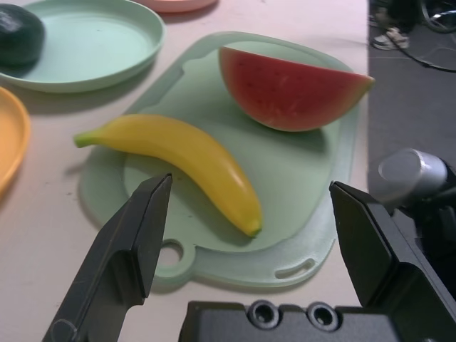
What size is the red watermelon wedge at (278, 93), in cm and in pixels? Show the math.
Actual size ≈ 11.2 cm
Opposite edges: (225, 83), (350, 108)
Apparent size = √((350 − 225)² + (108 − 83)²) = 127 px
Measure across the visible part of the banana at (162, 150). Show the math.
Actual size ≈ 13.3 cm
Opposite edges: (108, 122), (259, 200)
Apparent size = √((259 − 108)² + (200 − 122)²) = 170 px
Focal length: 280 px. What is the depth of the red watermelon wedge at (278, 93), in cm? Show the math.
Distance from the camera = focal length × actual size ÷ apparent size = 280 × 11.2 ÷ 127 = 24.7 cm
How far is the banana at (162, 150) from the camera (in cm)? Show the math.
Distance from the camera = focal length × actual size ÷ apparent size = 280 × 13.3 ÷ 170 = 21.9 cm
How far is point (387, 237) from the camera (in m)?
0.08
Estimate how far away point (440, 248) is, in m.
0.36
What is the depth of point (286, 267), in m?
0.19
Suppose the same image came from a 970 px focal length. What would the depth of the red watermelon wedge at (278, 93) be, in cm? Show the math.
Distance from the camera = focal length × actual size ÷ apparent size = 970 × 11.2 ÷ 127 = 85.5 cm
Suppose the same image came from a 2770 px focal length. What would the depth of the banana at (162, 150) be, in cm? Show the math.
Distance from the camera = focal length × actual size ÷ apparent size = 2770 × 13.3 ÷ 170 = 216.7 cm
